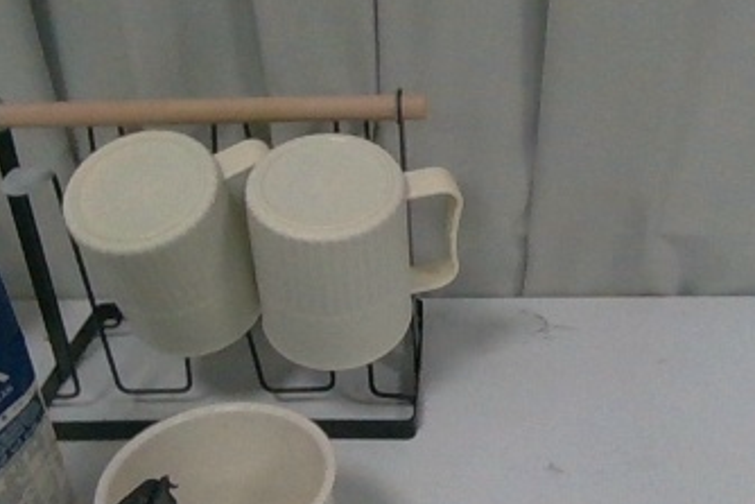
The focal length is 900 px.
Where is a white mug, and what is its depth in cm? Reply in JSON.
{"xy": [328, 197], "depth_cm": 41.7}
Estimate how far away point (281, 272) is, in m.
0.42
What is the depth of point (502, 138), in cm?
55.1
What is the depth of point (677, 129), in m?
0.54
